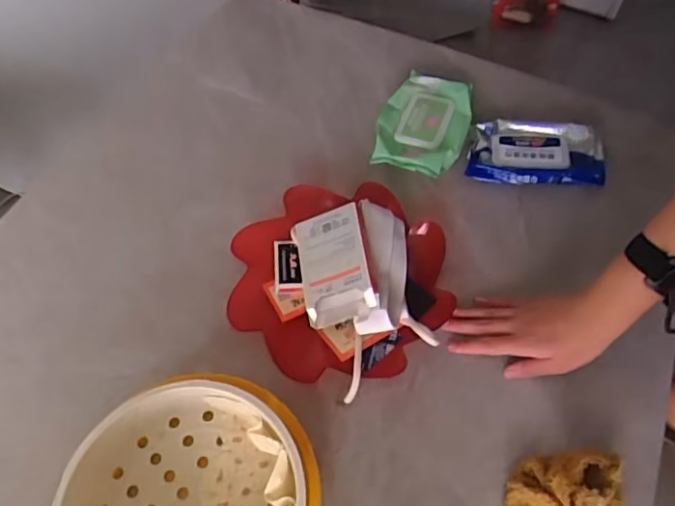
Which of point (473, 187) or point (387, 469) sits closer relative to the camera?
point (387, 469)

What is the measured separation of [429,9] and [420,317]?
0.87m

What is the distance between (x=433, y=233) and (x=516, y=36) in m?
1.32

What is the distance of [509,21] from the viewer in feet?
5.36

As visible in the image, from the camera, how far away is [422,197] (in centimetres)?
69.2

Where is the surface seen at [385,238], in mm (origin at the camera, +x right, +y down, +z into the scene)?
(53, -16, 606)

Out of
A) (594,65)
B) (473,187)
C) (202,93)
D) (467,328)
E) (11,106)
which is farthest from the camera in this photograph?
(594,65)

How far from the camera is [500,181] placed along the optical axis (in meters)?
0.69

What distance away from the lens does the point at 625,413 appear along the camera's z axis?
571 millimetres

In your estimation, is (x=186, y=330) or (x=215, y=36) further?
(x=215, y=36)

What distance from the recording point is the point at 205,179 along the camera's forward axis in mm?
731

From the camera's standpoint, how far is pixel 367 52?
0.82 meters

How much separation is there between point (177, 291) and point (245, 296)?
0.09m

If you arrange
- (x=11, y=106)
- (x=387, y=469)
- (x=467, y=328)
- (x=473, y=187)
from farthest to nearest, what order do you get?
(x=11, y=106), (x=473, y=187), (x=467, y=328), (x=387, y=469)

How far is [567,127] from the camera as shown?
703mm

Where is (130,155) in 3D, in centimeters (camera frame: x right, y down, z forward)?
(-27.7, -13.0, 74.3)

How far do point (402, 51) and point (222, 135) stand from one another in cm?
29.1

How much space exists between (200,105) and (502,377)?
0.53 meters

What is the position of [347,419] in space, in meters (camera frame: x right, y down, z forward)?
(0.010, 0.169, 0.562)

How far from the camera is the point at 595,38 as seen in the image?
5.819 feet

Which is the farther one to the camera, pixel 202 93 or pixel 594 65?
pixel 594 65

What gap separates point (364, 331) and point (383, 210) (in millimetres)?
144

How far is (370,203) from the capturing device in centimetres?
63.2
